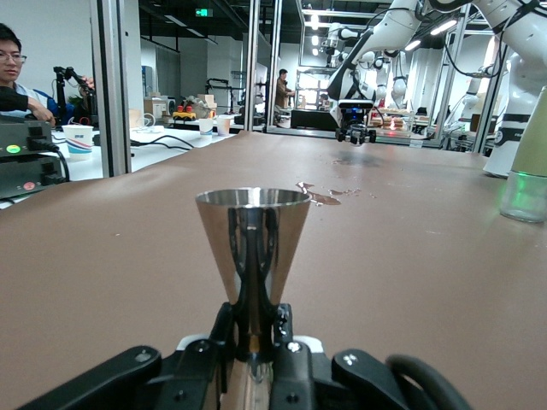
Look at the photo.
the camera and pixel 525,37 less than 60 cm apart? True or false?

false

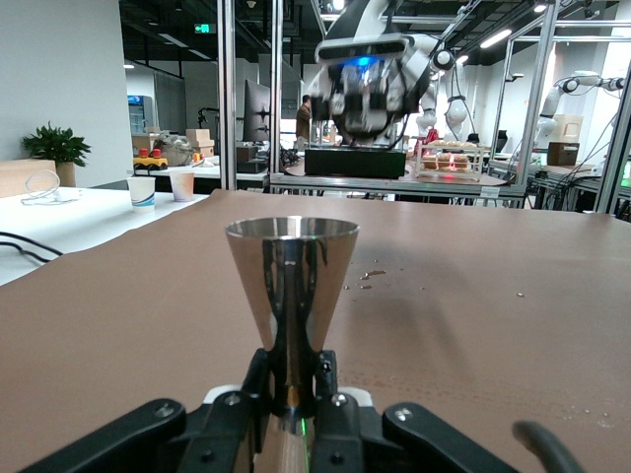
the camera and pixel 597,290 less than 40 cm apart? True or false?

false

